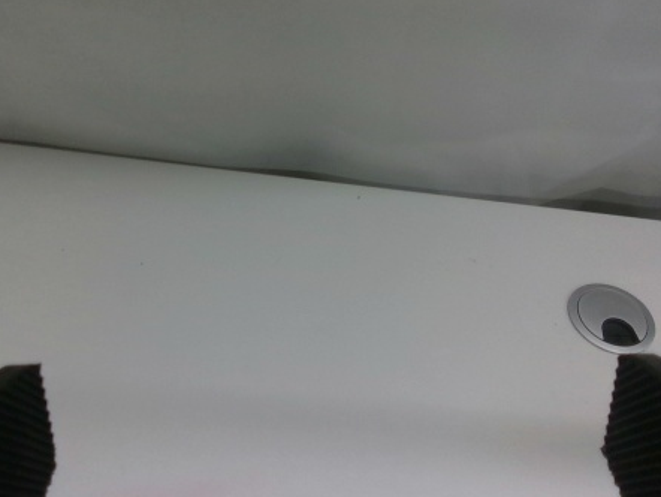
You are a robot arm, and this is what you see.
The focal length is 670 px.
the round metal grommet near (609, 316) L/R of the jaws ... right
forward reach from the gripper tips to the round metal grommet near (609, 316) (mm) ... 296
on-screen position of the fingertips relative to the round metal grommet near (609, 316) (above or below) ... below
